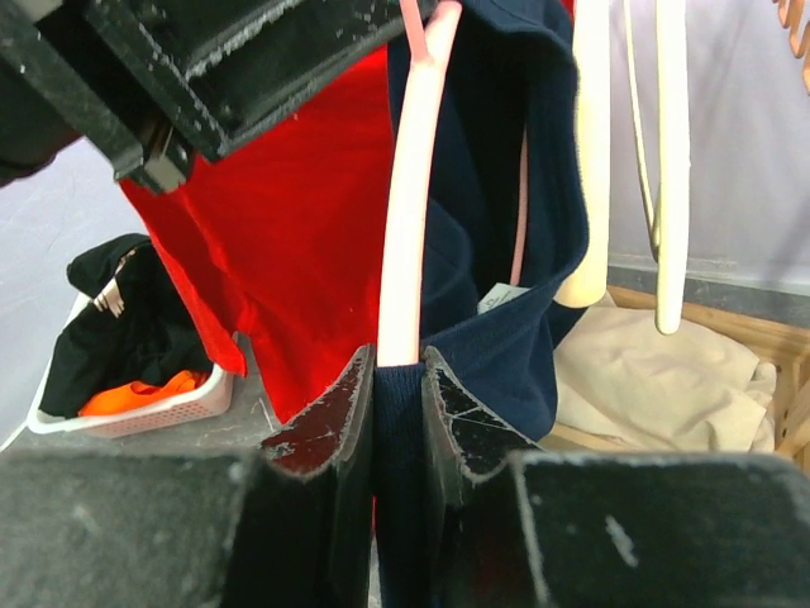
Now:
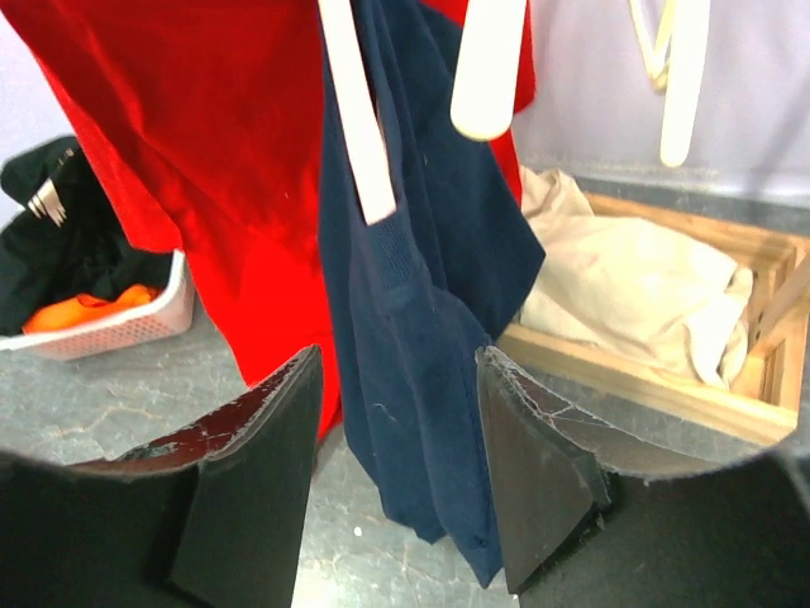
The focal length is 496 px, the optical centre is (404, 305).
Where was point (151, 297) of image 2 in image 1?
[195, 382]
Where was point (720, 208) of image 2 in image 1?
[740, 298]
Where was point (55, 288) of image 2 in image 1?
[109, 374]
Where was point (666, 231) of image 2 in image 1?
[687, 324]
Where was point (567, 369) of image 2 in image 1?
hidden
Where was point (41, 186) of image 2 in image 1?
[106, 284]
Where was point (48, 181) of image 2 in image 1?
[112, 280]
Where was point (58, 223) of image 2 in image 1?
[117, 315]
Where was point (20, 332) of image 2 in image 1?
[76, 415]
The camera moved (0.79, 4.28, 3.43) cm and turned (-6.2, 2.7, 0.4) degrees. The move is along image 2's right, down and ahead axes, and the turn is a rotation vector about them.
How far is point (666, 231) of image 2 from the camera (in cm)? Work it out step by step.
In image 1: (687, 324)
Lens distortion: small
With the camera's turn undone = (687, 324) rotated by (6.2, -2.7, -0.4) degrees = (657, 269)
Shift in y = 269 - 231 = 38 px
Pixels from centre = 269 - 305 = -36 px
Depth = (focal length * move down - pixels from centre * move ahead) / shift = (496 * 4.28 - (-36) * 3.43) / 38 = (2122.88 - (-123.48)) / 38 = 2246.36 / 38 = 59.1 cm
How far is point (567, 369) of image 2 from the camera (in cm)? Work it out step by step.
In image 1: hidden, so can't triangulate
Estimated depth: about 53.1 cm
